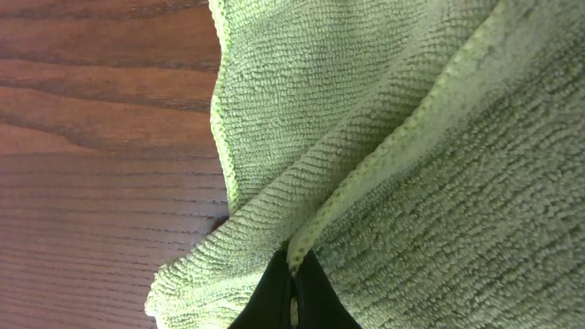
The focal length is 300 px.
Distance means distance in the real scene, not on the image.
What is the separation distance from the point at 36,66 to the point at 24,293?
110mm

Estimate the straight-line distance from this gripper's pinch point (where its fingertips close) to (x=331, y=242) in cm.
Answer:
1.7

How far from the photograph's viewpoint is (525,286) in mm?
83

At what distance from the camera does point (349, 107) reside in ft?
0.310

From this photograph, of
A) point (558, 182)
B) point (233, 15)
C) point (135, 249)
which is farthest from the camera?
point (135, 249)

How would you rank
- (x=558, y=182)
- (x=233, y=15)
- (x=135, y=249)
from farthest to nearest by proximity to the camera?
(x=135, y=249), (x=233, y=15), (x=558, y=182)

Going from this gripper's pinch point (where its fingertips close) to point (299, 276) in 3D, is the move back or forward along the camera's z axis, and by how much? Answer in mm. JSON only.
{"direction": "back", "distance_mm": 19}

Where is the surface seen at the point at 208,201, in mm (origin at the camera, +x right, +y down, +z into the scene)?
(-31, 14, 112)

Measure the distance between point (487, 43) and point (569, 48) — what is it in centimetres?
2.0

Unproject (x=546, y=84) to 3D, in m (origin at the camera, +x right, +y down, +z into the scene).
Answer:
(0.069, -0.021, 0.079)

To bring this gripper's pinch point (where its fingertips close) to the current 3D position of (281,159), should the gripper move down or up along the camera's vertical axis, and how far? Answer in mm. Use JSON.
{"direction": "up", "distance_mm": 36}

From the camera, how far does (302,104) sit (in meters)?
0.098

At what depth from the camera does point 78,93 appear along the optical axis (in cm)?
12.2

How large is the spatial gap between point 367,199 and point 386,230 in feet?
0.037

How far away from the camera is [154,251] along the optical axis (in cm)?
12.1

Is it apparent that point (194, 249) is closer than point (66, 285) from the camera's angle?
Yes

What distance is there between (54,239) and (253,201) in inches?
4.11

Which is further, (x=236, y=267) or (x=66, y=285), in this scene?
(x=66, y=285)

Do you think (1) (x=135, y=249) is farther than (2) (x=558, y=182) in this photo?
Yes

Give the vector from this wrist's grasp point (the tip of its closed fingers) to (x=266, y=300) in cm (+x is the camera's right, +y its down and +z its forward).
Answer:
(-0.5, -0.6, -3.2)

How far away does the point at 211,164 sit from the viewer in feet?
0.359

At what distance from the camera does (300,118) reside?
9.8cm

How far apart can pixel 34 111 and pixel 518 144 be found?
0.184m

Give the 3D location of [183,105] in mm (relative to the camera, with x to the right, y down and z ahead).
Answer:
(-40, -21, 110)

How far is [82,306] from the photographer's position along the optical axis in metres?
0.136

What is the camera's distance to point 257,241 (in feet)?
0.332

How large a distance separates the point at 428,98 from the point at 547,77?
0.100 feet
